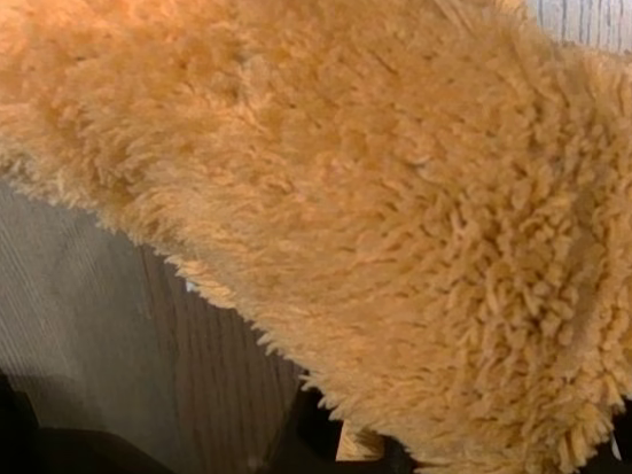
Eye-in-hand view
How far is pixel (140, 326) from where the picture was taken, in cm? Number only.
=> 53.5
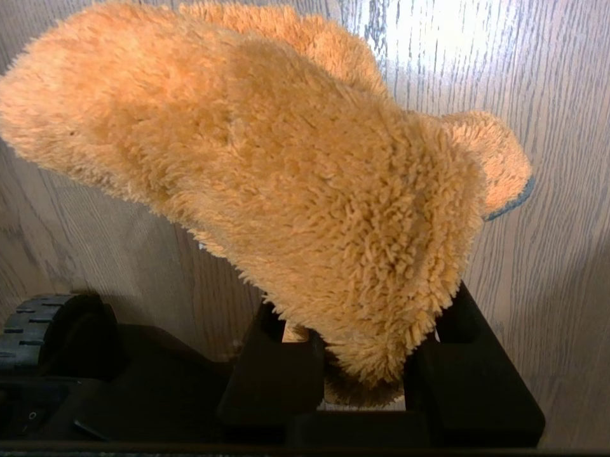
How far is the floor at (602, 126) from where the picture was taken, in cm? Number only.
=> 40.7
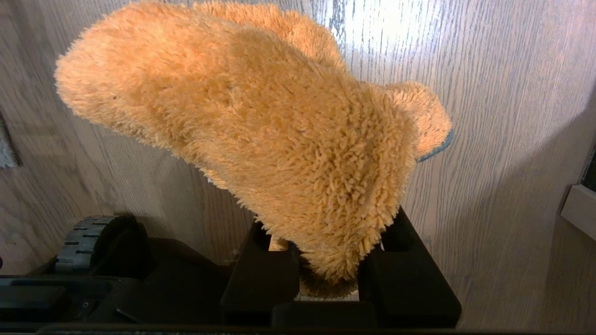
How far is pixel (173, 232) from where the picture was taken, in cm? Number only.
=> 55.0
